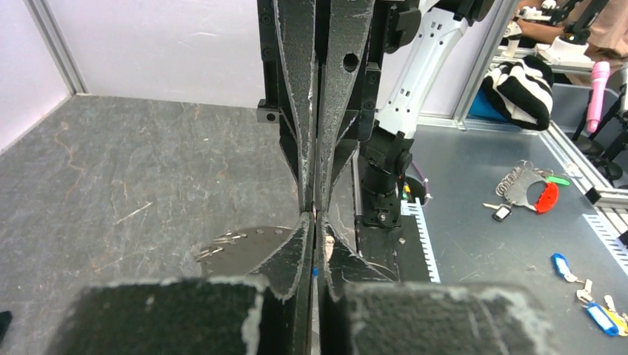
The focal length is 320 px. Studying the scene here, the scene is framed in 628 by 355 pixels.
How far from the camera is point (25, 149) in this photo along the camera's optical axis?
64.6 centimetres

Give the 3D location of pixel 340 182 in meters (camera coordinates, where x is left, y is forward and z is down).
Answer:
(-0.043, 0.657, 0.008)

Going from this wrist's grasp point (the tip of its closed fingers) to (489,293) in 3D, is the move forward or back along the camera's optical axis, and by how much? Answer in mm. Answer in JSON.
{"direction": "back", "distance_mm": 116}

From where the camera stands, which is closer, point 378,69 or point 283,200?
point 378,69

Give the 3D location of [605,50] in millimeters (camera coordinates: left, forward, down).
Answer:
(-1107, 1228, -495)

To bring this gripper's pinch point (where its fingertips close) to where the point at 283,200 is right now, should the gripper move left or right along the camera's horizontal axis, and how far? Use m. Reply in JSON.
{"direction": "left", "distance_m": 0.066}

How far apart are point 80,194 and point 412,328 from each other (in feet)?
2.30

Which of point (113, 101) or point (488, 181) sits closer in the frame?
point (488, 181)

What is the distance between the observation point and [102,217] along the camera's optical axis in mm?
543

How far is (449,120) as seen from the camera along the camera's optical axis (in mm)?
863

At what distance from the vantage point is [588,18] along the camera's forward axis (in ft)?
3.59

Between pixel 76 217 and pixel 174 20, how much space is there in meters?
0.47

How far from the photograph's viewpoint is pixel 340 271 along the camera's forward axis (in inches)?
3.27

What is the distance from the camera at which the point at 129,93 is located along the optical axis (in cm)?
85.4

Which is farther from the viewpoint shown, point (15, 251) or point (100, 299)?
point (15, 251)

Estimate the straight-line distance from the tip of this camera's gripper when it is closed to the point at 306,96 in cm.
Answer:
5.9

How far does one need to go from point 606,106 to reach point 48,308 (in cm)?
154.6

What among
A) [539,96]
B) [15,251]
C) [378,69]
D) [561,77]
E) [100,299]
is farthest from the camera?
[561,77]

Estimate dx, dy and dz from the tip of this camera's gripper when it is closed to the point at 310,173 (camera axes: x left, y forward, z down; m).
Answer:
(0.002, 0.004, -0.021)

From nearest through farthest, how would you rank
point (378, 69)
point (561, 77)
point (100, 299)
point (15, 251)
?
1. point (100, 299)
2. point (378, 69)
3. point (15, 251)
4. point (561, 77)

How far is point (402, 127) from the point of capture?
0.52 metres

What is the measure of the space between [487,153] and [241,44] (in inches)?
25.44

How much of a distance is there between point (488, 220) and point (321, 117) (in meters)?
0.56

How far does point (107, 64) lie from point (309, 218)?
0.90 meters

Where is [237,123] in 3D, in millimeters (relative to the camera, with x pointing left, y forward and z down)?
(198, 776, -135)

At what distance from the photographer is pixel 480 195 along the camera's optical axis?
65.9 centimetres

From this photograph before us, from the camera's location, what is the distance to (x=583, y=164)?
76.3 centimetres
